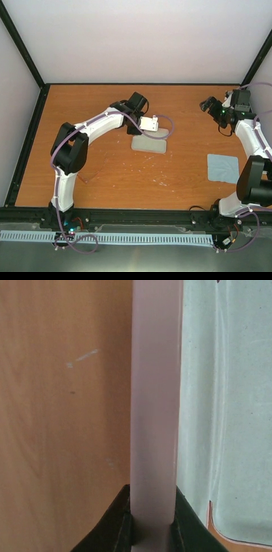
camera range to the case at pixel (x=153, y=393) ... 6.4 centimetres
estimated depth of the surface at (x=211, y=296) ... 12.7 centimetres
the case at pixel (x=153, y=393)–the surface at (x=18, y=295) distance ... 20.3 centimetres
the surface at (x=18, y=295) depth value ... 20.1 centimetres
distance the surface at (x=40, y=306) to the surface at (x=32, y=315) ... 1.2 centimetres
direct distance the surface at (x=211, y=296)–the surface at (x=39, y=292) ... 14.6 centimetres
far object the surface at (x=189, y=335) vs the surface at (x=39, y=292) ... The surface at (x=39, y=292)
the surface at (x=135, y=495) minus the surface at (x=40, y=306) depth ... -12.5 centimetres
